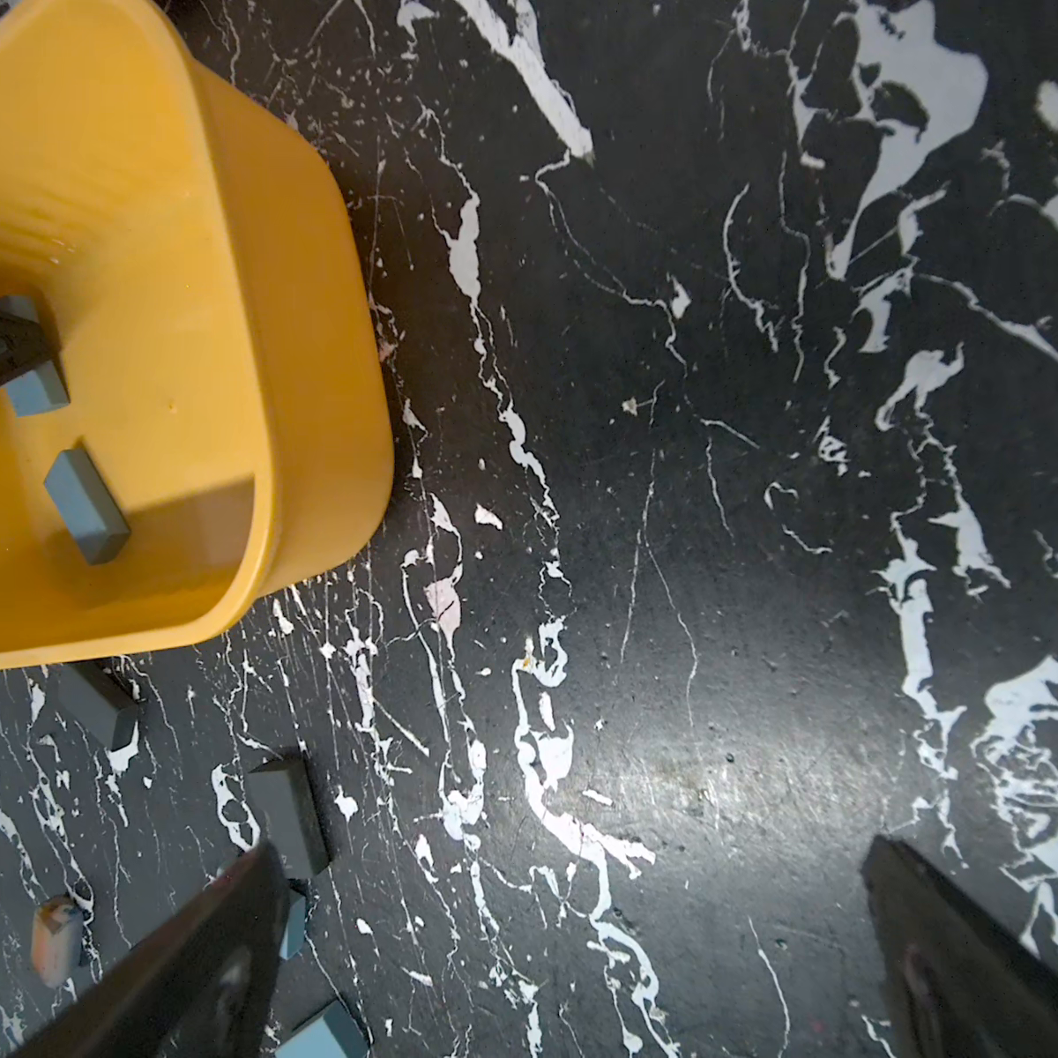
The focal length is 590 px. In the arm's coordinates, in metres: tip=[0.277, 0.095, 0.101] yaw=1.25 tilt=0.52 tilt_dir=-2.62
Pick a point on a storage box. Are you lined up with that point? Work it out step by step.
Storage box: pixel (319, 366)
Going straight down, the gripper lands at: (706, 681)
Error right in the image ~ -0.100 m
Error up in the image ~ 0.084 m
Image right, in the arm's axes = (cos(yaw), sin(yaw)) = (cos(1.25), sin(1.25)) = (0.315, 0.949)
Image up, in the arm's axes = (-sin(yaw), cos(yaw)) = (-0.949, 0.315)
Move = error right * image right + error up * image up = -0.100 * (0.315, 0.949) + 0.084 * (-0.949, 0.315) = (-0.111, -0.068) m
Goal = tip + move = (0.277, 0.095) + (-0.111, -0.068) = (0.166, 0.027) m
Distance to move = sqrt((-0.111)**2 + (-0.068)**2) = 0.130 m
Lined up (within 0.02 m)? 0.130 >= 0.02, so no
